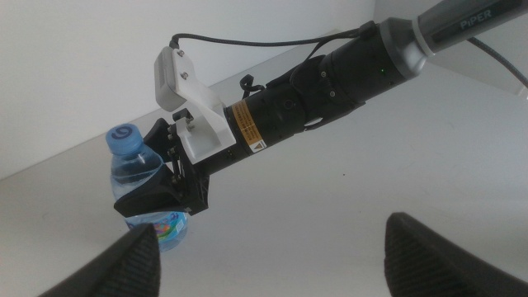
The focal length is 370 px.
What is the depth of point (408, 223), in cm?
10.6
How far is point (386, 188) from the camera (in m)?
0.500
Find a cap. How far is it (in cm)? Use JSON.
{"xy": [124, 135], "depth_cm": 32.9}
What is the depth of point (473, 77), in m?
0.735
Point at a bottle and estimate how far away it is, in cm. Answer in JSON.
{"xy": [136, 162], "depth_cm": 34.2}
